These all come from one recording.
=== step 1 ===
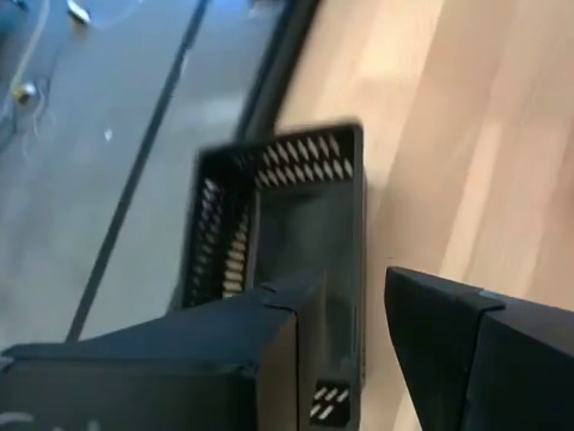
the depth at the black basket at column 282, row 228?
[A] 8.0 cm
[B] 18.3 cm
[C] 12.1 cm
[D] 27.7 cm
D
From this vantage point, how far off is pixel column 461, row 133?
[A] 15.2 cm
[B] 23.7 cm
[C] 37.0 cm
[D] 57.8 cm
B
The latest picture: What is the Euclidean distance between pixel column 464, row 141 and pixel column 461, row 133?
0.7 cm
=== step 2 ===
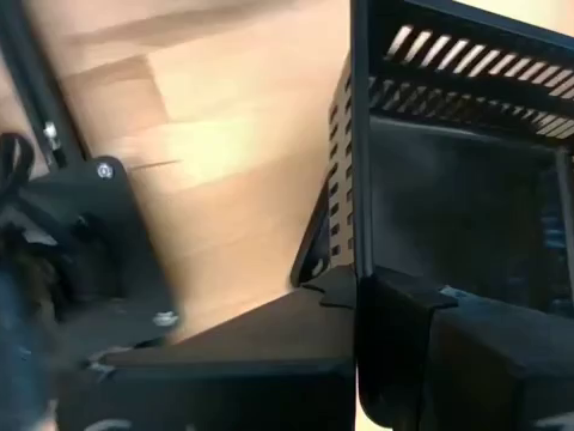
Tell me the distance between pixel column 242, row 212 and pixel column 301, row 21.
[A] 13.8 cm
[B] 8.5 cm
A
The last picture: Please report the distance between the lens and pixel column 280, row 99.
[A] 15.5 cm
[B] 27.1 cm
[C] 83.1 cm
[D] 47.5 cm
B
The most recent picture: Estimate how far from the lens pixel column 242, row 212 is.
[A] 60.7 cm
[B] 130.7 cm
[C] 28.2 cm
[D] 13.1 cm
C
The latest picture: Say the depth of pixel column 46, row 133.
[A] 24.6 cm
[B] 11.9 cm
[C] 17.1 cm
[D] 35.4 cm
A
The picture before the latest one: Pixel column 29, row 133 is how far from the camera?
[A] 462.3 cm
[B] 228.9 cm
B
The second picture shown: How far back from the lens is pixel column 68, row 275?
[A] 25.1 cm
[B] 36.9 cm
A
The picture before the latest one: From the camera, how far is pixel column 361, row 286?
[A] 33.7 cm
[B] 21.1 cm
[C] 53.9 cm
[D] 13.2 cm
B
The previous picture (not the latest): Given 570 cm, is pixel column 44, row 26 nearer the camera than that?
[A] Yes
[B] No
A
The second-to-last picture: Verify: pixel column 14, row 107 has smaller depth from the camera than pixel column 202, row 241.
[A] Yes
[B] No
B
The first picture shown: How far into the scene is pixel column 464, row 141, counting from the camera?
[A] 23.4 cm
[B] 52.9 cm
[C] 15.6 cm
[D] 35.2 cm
A
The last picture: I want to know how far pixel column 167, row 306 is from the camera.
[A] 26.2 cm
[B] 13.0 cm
A
